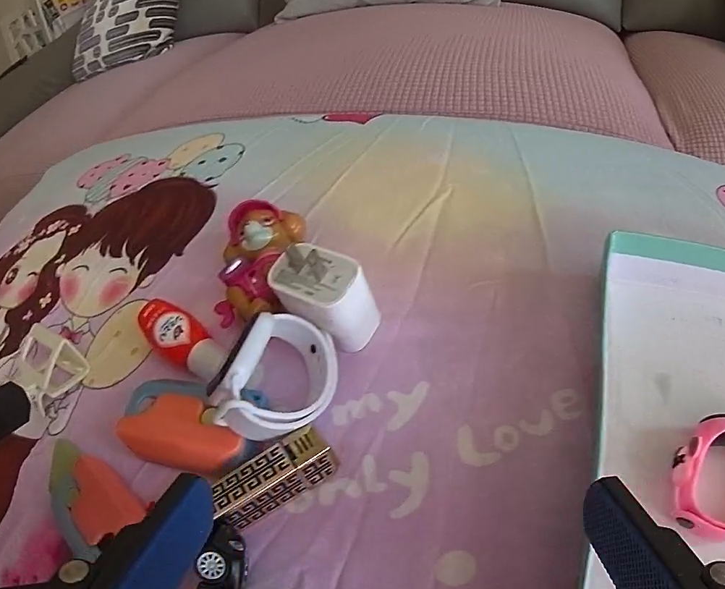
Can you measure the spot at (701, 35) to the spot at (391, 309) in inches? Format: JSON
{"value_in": 33.5}
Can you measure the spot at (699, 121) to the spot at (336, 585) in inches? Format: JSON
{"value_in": 20.4}
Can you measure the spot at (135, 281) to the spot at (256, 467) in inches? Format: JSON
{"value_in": 7.0}
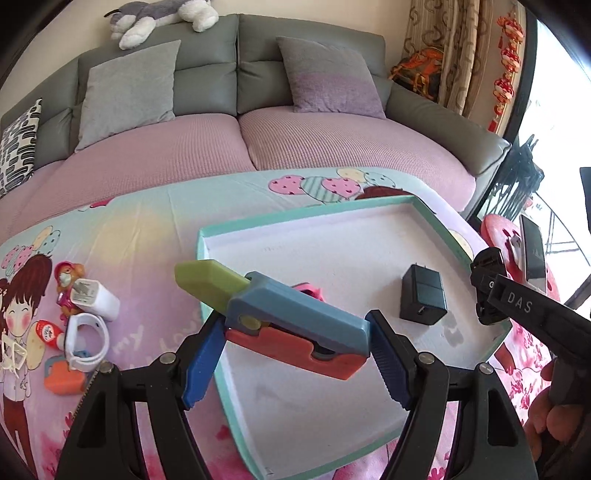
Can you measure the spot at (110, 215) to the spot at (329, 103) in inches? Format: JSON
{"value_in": 29.8}
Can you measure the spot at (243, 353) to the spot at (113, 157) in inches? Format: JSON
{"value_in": 22.5}
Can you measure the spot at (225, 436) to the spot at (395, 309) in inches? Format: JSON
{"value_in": 7.5}
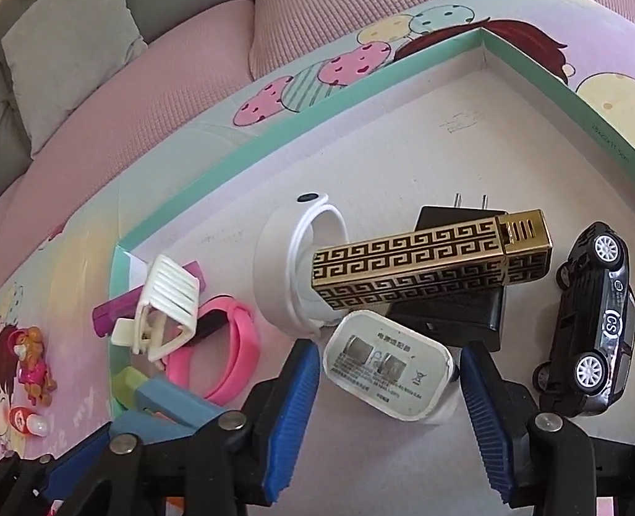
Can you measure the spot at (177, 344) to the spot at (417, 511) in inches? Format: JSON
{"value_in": 5.2}
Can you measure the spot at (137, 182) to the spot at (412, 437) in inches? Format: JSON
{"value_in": 13.3}
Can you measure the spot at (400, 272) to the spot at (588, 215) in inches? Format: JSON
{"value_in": 4.0}
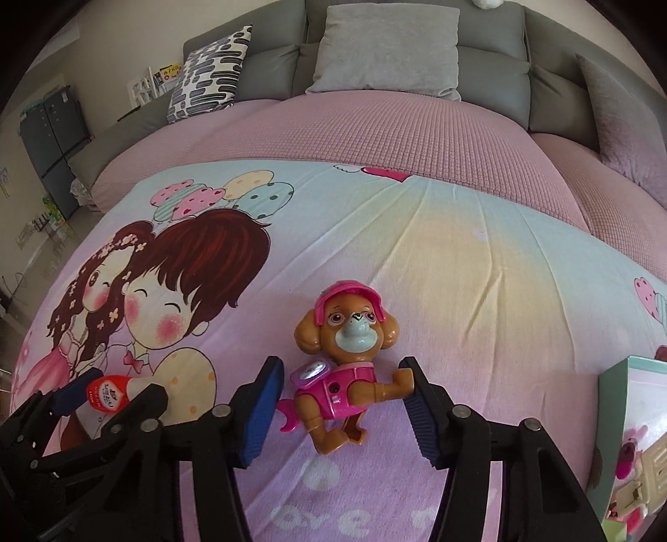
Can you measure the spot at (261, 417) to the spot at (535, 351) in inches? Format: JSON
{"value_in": 5.9}
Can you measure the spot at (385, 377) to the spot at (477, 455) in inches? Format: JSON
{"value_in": 2.9}
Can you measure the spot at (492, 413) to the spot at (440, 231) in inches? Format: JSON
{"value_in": 5.2}
